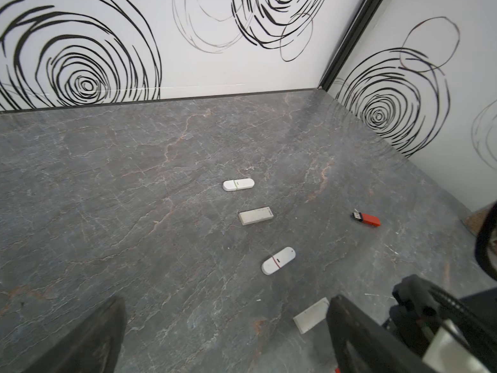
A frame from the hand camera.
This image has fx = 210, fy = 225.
From the wrist camera view, how far is the red usb drive at (368,219) from the fingertips?
0.407 m
